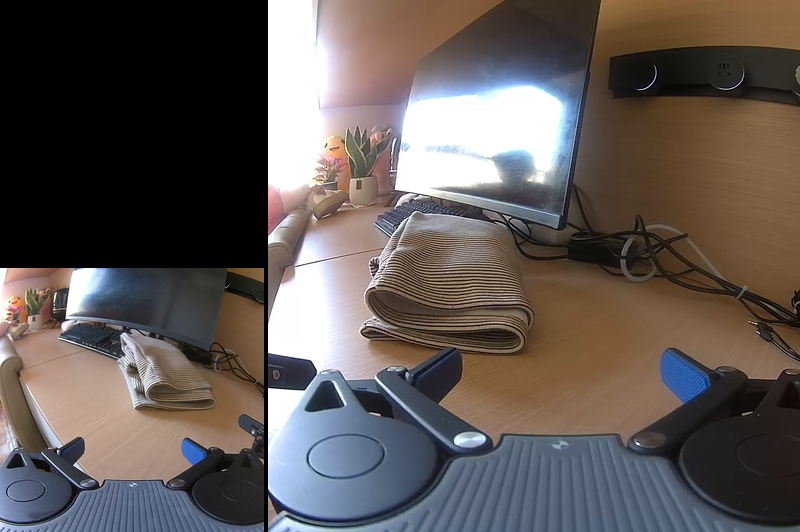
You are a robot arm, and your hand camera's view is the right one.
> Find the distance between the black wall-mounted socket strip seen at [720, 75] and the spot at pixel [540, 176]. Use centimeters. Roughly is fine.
The distance is about 30 cm.
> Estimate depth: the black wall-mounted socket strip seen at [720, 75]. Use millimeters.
Its depth is about 309 mm.
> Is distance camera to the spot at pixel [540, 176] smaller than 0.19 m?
No.
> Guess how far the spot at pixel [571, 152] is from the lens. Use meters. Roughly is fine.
Somewhere near 0.32 m.
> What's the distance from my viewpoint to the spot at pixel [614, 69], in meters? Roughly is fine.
Maybe 0.45 m.
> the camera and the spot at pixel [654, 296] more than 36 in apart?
No.
